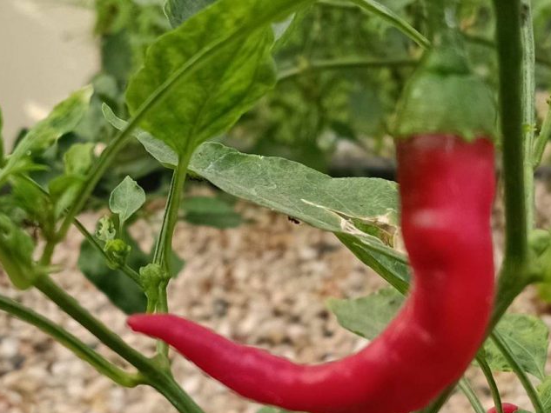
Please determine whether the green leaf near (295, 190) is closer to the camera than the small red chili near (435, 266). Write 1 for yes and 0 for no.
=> 0
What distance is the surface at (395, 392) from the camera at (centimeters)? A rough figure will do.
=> 20 cm from the camera.
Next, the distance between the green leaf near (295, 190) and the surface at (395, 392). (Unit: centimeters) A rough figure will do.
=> Approximately 5 cm.
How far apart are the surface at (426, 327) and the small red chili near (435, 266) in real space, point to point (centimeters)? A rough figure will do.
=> roughly 1 cm
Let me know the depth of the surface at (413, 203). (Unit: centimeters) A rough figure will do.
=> Depth: 19 cm.
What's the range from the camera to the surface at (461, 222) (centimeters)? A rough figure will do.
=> Looks like 19 cm.
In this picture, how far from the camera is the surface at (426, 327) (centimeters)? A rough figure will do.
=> I'd say 20 cm.
